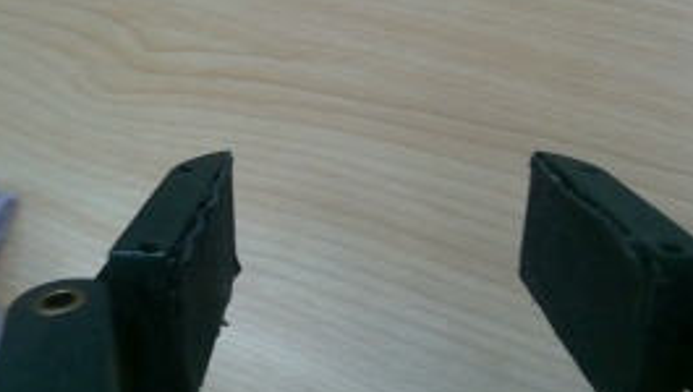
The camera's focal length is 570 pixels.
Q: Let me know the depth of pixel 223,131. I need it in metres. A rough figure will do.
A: Maybe 0.19 metres.
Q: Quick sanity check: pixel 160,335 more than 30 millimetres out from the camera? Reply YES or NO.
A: YES.
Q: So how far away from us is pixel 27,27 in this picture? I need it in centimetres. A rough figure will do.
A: It's roughly 24 centimetres from the lens.
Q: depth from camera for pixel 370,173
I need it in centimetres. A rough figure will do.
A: Approximately 18 centimetres.
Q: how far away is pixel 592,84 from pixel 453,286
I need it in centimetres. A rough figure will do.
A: About 9 centimetres, straight-line.
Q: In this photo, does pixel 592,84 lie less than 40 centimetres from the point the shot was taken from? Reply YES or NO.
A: YES.
